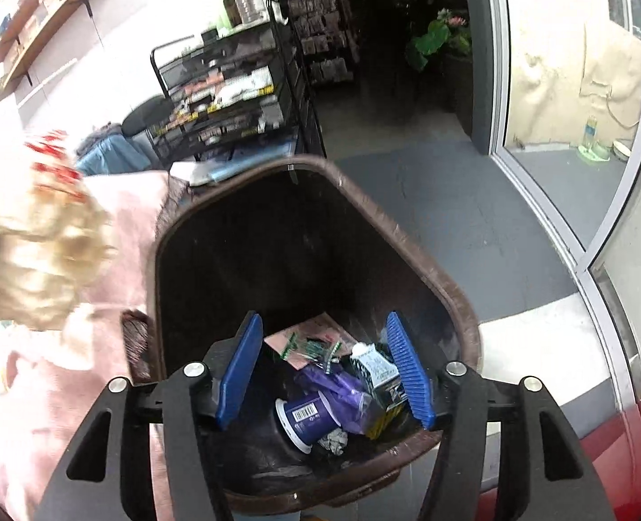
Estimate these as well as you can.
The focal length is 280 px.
Input: Depth-wise, point (426, 157) or point (196, 324): which comes first?
Output: point (196, 324)
Input: Judging from the image, how far is point (496, 55) from point (484, 141)?
Output: around 504 millimetres
Input: In this picture, how far from the camera is point (484, 141)?
Output: around 1179 millimetres
Input: Depth reading at point (170, 336)?
Output: around 202 millimetres
Input: distance from point (170, 336) to point (426, 157)?
Output: around 1455 millimetres
Input: which is deeper point (359, 31) or point (419, 182)
Output: point (359, 31)
Input: How far does point (496, 55) lie from the point of view of this shot?
Output: around 759 millimetres
